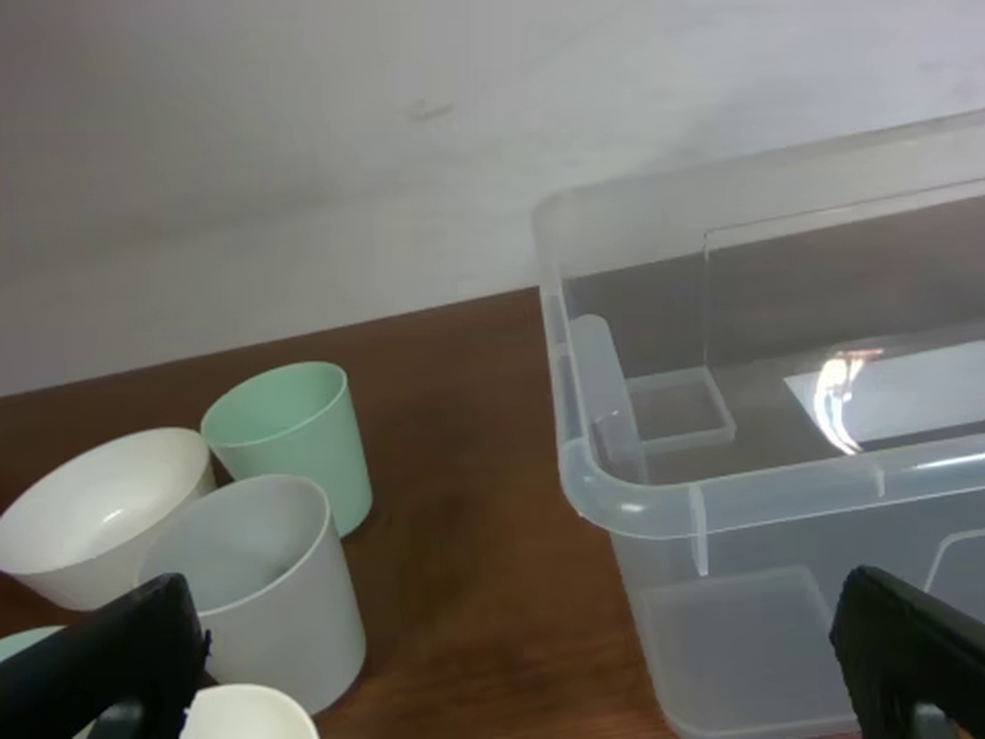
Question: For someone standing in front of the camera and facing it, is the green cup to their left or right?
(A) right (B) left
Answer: A

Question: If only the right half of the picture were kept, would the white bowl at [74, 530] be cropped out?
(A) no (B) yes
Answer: B

